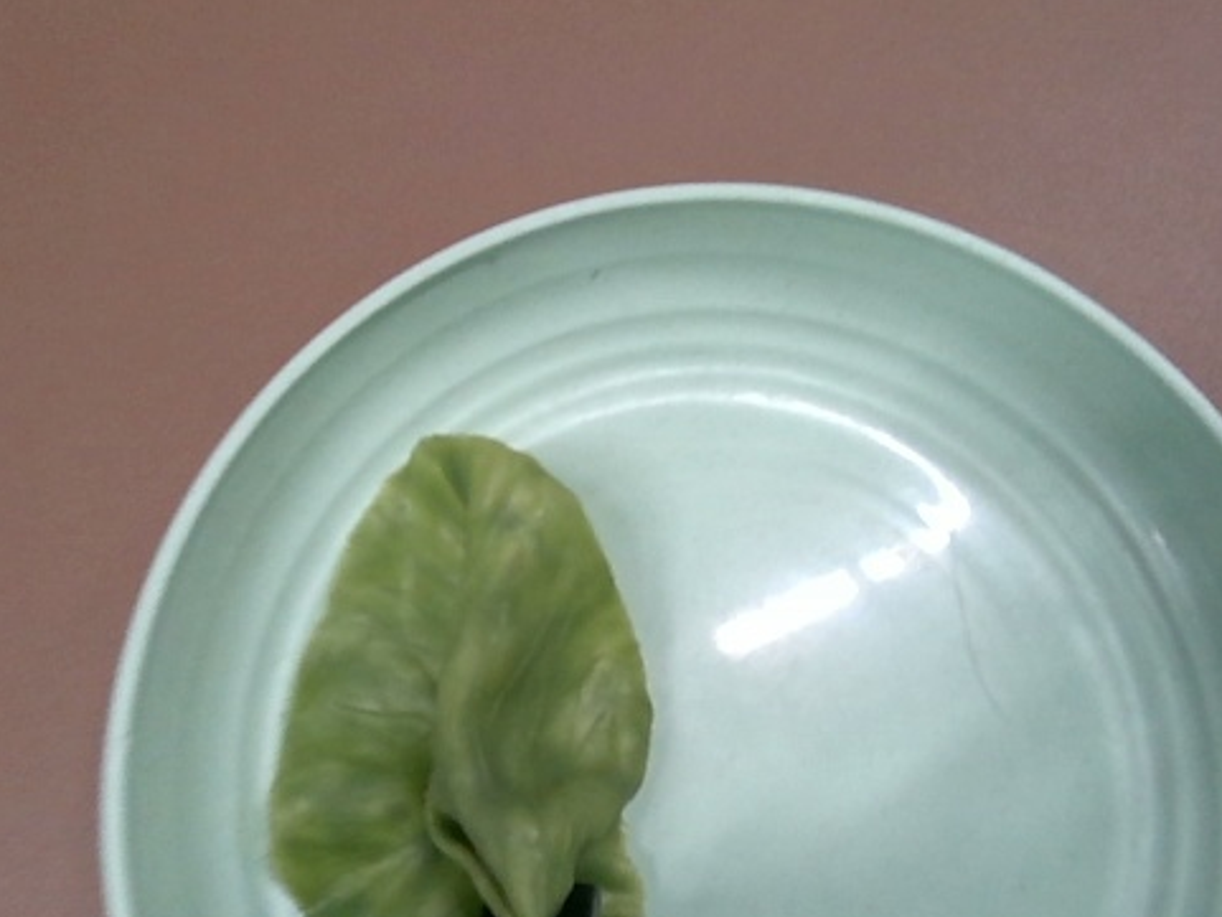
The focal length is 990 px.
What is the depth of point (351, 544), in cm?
17.0
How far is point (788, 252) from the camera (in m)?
0.18
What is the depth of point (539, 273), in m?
0.18
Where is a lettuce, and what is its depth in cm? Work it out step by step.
Location: (463, 727)
Edge pixels: (285, 711), (651, 711)
Size in pixels = 651 - 285 = 366 px
Actual size ≈ 6.2 cm
Depth = focal length × actual size / size in pixels = 990 × 6.2 / 366 = 16.8 cm
